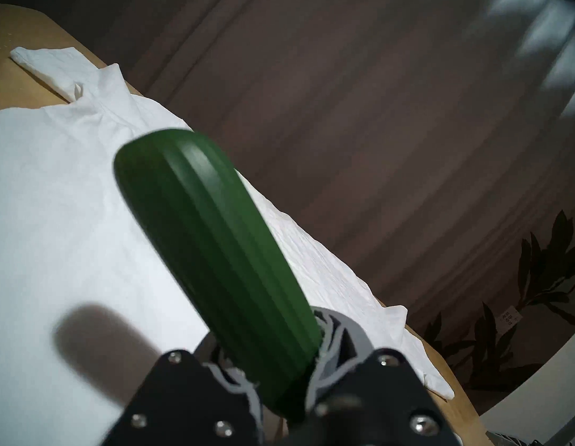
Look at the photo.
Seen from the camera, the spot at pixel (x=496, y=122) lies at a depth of 96 centimeters.
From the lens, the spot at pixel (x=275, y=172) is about 101 centimeters away.
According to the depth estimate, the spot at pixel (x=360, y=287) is 47 centimeters from the camera.
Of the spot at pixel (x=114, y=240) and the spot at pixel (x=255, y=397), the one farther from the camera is the spot at pixel (x=114, y=240).
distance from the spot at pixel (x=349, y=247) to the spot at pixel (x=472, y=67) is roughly 91 centimeters
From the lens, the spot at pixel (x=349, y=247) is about 113 centimeters away.
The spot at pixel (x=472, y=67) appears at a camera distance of 90 centimeters.
